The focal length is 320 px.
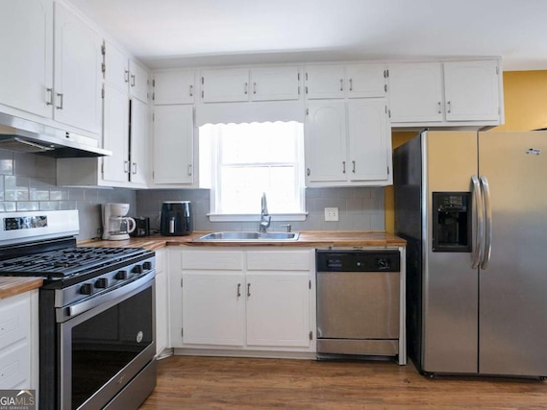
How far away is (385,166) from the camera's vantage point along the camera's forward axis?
257 cm

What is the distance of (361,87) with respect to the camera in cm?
261

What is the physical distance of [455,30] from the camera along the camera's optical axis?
2.16 m

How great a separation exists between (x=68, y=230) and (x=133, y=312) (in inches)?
29.1

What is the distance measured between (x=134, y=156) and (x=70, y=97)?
0.70m

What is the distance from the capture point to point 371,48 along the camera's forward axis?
242 centimetres

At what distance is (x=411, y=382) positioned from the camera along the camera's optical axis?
81.6 inches

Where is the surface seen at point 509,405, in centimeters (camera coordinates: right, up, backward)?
(139, -118, -182)

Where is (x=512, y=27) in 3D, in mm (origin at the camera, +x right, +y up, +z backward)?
(1642, 1220, -2117)

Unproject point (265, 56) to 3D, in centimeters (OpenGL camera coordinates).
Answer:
(-6, 121, -255)

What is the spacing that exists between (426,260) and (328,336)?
0.90 meters

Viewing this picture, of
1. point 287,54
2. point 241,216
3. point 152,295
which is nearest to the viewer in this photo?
point 152,295

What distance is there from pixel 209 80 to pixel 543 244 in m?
2.77

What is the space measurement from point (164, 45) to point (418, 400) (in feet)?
9.81

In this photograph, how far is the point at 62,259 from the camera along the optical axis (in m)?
1.62

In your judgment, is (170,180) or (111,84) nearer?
(111,84)

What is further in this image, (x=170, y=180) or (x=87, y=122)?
(x=170, y=180)

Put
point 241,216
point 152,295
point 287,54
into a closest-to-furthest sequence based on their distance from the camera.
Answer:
point 152,295
point 287,54
point 241,216

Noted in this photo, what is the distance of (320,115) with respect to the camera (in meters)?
2.63

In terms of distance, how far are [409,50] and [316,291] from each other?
2.00 metres

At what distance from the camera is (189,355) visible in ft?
8.17

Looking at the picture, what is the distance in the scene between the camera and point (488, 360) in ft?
6.74
